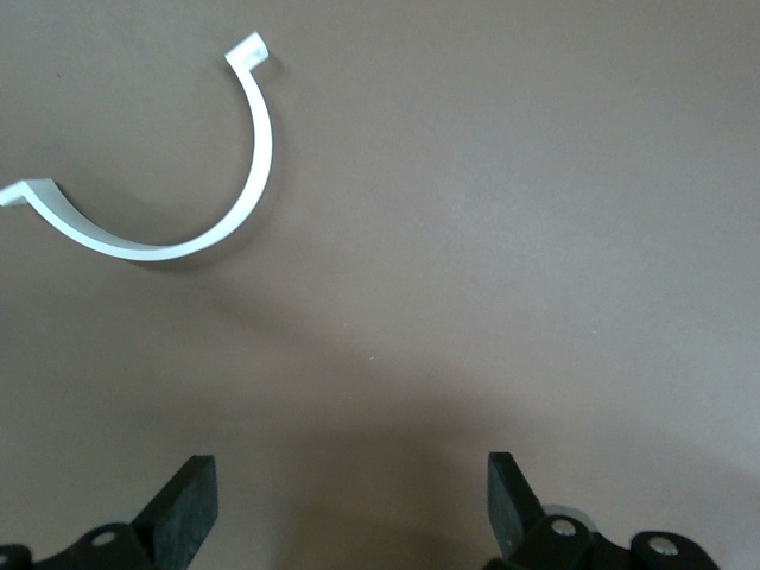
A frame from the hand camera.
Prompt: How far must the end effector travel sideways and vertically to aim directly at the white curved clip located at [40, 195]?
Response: Roughly 0.208 m to the left and 0.111 m up.

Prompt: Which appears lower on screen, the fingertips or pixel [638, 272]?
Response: In the photo, the fingertips appear lower than pixel [638, 272].

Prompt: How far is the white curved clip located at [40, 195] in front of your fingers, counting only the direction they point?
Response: 0.136 m.

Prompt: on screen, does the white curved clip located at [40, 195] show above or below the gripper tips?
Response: The white curved clip located at [40, 195] appears above the gripper tips in the photo.

